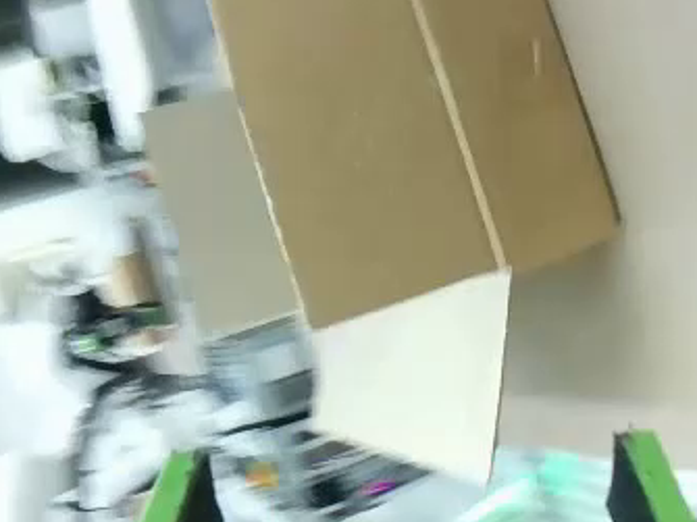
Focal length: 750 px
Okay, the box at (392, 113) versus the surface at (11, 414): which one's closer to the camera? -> box at (392, 113)
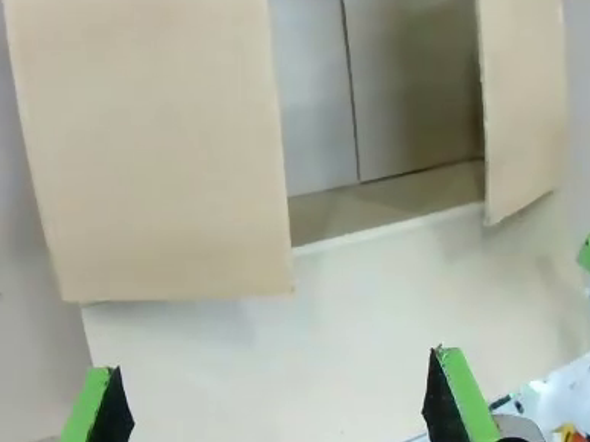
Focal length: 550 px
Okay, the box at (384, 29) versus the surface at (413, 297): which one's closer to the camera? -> surface at (413, 297)
